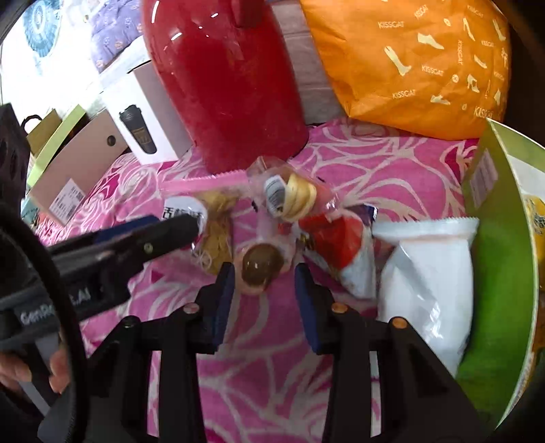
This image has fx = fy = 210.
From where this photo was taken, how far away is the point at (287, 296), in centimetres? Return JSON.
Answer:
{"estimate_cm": 12.4}
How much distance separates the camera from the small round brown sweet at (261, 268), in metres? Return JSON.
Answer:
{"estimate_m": 0.130}
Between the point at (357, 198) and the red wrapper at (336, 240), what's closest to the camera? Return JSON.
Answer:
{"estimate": "red wrapper at (336, 240)"}
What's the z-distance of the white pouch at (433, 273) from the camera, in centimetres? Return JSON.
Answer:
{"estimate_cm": 7.6}
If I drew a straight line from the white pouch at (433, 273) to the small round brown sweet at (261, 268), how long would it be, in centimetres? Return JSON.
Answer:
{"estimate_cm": 10.2}
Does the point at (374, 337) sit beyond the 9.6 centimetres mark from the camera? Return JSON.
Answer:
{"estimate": false}
